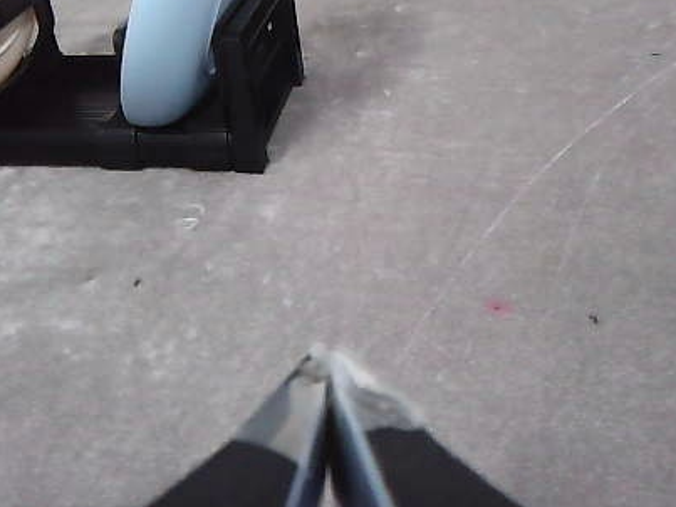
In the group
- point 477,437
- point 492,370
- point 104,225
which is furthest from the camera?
point 104,225

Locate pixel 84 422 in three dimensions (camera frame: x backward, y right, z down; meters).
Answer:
(-0.279, -0.092, 0.062)

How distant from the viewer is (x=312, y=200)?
0.38 meters

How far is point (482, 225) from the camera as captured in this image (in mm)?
349

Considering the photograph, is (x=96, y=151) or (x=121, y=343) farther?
(x=96, y=151)

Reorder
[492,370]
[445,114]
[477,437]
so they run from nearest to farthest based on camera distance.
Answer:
[477,437] < [492,370] < [445,114]

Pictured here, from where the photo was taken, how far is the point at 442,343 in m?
0.29

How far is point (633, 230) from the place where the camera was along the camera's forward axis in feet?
1.10

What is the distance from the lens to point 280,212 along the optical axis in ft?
1.22

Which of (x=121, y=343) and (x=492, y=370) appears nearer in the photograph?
(x=492, y=370)

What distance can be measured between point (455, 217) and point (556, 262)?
0.176 feet

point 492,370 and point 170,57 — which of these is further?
point 170,57

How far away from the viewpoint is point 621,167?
37.5cm

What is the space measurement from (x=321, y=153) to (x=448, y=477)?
33.6 cm

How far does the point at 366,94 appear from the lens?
465mm

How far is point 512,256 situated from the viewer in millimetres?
330

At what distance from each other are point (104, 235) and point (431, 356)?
177mm

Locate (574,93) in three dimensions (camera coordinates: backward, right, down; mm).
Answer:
(-439, 137, -93)

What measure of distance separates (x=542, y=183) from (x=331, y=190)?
0.343ft

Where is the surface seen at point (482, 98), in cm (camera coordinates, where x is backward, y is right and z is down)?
(-44.7, 8.6, -9.2)

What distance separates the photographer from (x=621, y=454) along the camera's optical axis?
0.813ft

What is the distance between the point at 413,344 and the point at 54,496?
0.450 ft

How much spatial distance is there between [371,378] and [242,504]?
20.2 centimetres
